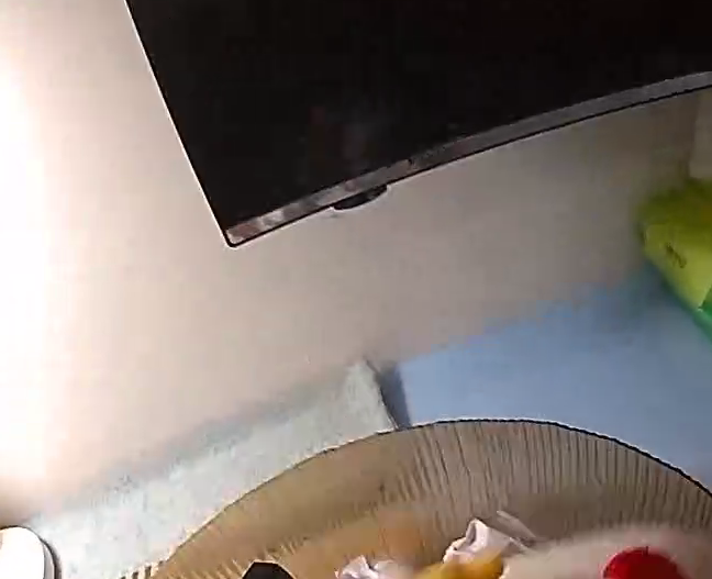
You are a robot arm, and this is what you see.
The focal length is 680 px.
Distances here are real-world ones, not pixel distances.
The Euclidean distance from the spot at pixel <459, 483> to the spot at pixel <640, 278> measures 0.25 m.
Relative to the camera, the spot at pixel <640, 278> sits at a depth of 0.44 m.
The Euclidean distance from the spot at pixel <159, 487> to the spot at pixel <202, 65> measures 0.29 m.
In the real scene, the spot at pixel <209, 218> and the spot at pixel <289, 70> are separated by 0.15 m, point to point.
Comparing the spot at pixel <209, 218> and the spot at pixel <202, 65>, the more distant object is the spot at pixel <209, 218>.
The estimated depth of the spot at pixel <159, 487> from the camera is 0.44 m.
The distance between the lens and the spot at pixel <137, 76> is 0.36 m.
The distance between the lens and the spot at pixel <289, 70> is 0.27 m.
